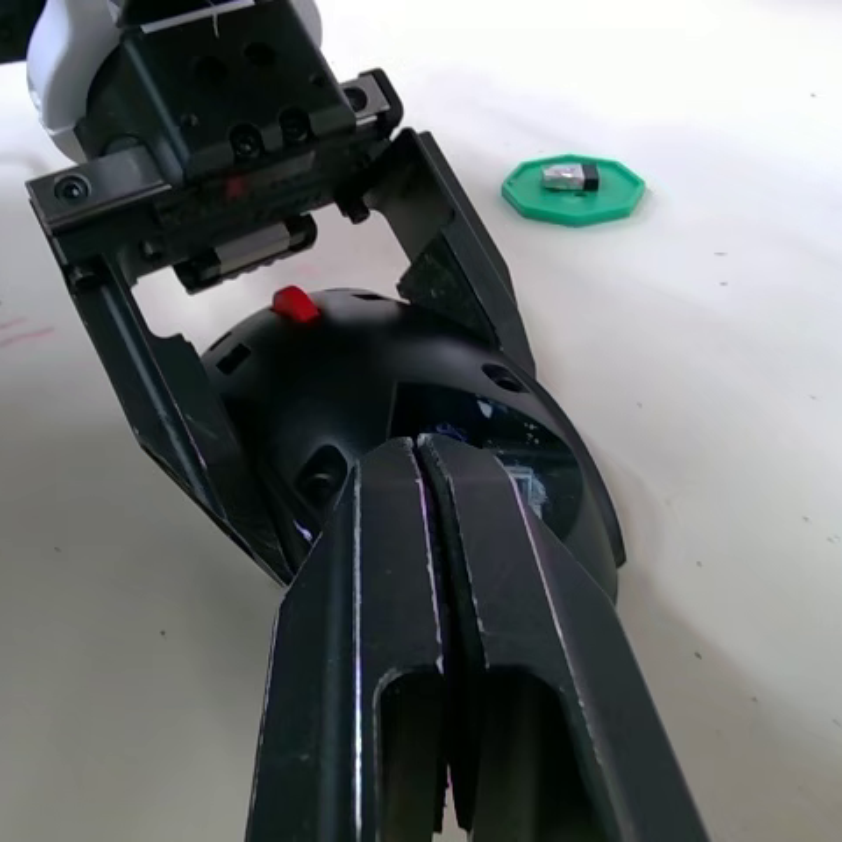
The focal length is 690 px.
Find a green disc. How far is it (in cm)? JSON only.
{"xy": [620, 192], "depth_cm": 22.5}
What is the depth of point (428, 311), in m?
0.153
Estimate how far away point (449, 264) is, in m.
0.150
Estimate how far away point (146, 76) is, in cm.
12.3
